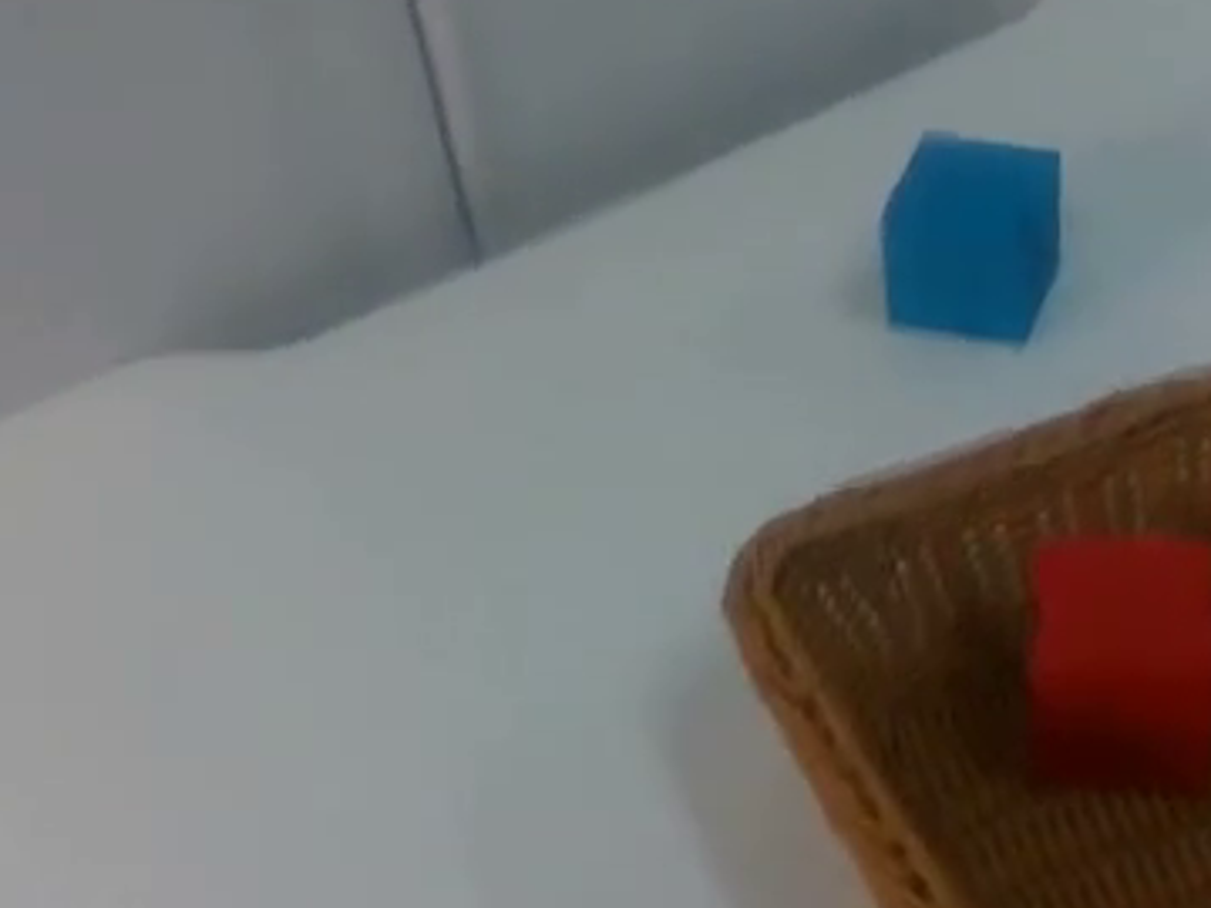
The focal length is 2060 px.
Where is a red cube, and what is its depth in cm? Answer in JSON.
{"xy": [1125, 657], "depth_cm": 52.5}
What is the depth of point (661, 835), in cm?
57.5
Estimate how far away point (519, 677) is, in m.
0.623
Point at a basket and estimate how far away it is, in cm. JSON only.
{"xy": [883, 802], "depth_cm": 49.6}
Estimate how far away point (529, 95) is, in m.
0.784
